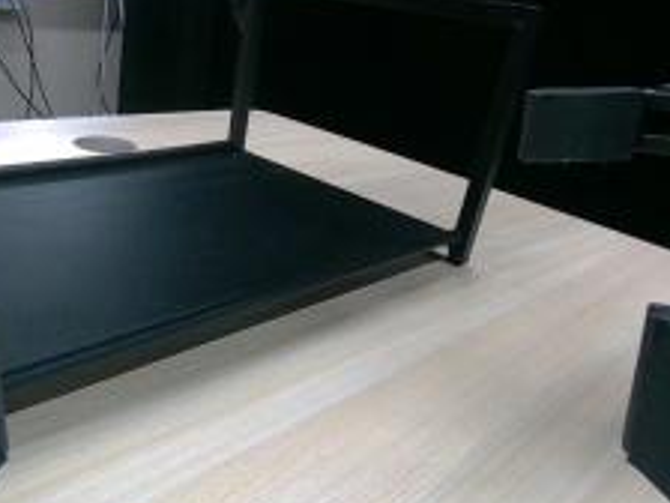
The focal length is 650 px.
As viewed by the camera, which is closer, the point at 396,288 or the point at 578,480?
the point at 578,480

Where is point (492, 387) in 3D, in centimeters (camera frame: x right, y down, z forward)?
(6.1, 5.4, 26.3)

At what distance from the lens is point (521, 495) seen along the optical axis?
205mm

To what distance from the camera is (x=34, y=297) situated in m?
0.24

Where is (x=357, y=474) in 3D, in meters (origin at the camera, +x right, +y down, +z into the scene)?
(0.006, 0.068, 0.198)

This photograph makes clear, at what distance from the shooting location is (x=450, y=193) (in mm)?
520

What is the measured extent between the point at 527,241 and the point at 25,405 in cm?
34.1

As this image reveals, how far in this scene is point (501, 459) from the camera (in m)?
0.22

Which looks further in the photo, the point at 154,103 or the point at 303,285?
the point at 154,103

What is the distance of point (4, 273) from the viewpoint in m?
0.25

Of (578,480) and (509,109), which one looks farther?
(509,109)

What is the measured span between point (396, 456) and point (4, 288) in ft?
0.53

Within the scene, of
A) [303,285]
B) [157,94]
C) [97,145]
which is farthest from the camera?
[157,94]

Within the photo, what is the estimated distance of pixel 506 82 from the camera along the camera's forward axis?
33.5 centimetres

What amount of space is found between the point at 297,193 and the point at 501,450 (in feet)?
0.74

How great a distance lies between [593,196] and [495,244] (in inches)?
20.20

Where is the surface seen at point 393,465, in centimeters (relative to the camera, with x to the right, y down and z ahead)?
(1.8, 6.8, 20.6)

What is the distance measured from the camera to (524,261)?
0.41 m

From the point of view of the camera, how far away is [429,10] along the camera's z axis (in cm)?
35.8

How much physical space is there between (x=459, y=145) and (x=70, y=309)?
0.86m

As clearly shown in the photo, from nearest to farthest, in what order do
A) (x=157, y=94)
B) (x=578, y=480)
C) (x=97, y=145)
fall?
(x=578, y=480) < (x=97, y=145) < (x=157, y=94)

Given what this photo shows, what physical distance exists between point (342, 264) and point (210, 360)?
9.7 centimetres

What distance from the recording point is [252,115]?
65.9cm
